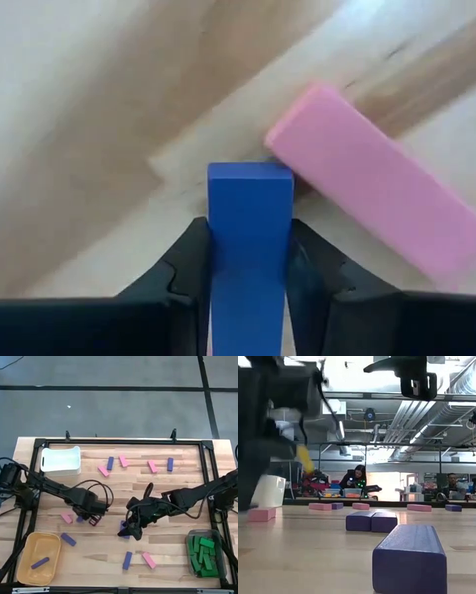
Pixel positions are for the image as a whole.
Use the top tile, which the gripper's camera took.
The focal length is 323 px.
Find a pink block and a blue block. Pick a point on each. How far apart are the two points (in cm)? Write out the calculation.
Pink block: at (382, 188), depth ≈ 10.2 cm
Blue block: at (249, 232), depth ≈ 9.8 cm
Offset across the image ≈ 4.5 cm
Depth offset = 10.2 − 9.8 = 0.4 cm
Straight-line distance = √(offset across the image² + depth offset²) = √(4.5² + 0.4²) = 4.5 cm
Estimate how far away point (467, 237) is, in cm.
10.6
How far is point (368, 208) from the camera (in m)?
0.10
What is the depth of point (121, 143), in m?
0.12
